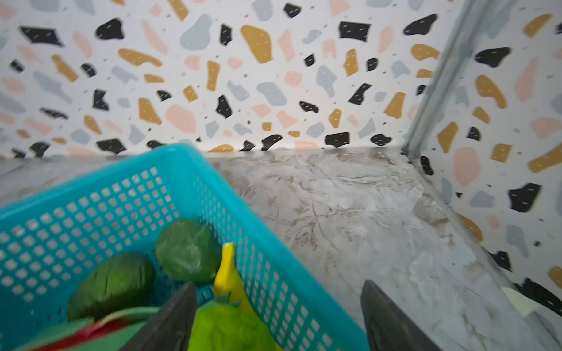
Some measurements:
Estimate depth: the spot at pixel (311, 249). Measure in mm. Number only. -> 279
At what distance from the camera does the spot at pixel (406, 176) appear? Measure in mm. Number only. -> 383
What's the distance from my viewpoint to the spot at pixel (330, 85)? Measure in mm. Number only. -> 391
